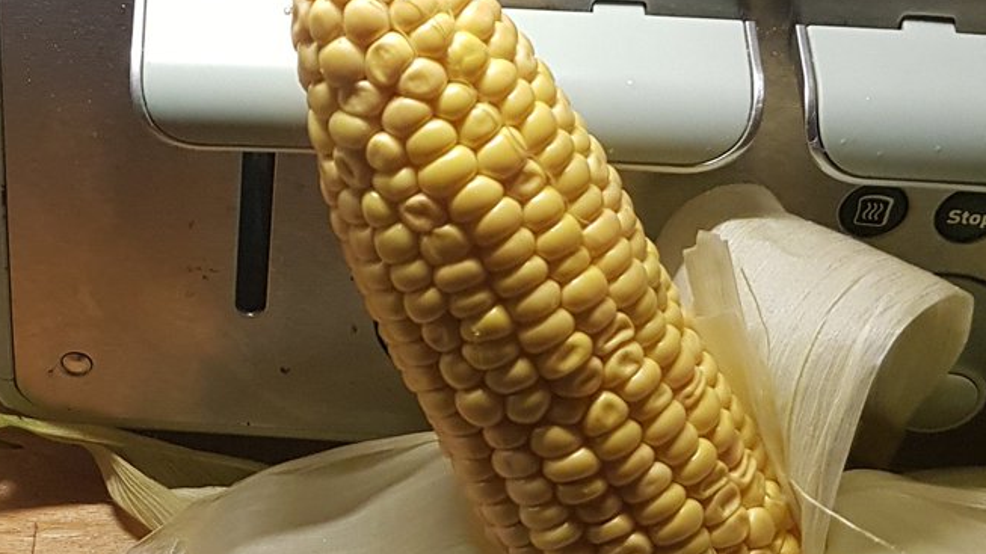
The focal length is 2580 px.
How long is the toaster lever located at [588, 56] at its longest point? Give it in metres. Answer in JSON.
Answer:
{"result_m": 0.111}
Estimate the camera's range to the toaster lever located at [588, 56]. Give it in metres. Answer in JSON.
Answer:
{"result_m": 0.459}
